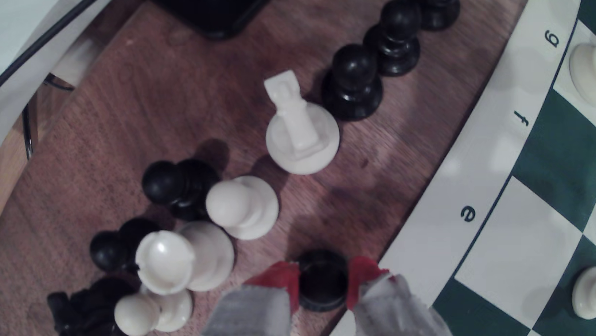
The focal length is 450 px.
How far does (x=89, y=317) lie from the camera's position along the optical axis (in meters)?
0.113

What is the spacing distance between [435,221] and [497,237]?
2.2cm

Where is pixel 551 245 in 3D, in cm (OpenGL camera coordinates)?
(8.5, -2.5, -12.7)

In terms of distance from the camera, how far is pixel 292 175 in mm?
139

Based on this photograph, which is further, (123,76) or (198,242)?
(123,76)

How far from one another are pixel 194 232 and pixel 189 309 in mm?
28

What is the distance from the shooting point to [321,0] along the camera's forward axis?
14.6 centimetres

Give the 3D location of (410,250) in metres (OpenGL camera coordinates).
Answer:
(0.034, -0.025, -0.131)

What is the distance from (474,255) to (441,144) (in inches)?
1.45

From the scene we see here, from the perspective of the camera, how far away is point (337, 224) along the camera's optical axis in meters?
0.135

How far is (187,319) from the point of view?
13.3cm

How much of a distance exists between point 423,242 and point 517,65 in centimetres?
7.0

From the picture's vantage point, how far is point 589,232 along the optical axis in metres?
0.126

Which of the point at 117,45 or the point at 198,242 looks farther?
the point at 117,45

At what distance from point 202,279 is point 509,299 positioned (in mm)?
96

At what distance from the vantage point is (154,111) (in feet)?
0.479

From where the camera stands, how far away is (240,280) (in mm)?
135

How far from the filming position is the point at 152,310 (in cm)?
11.5

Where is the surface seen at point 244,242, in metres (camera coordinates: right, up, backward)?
(-0.017, -0.023, -0.137)

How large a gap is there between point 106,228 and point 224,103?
0.059 metres
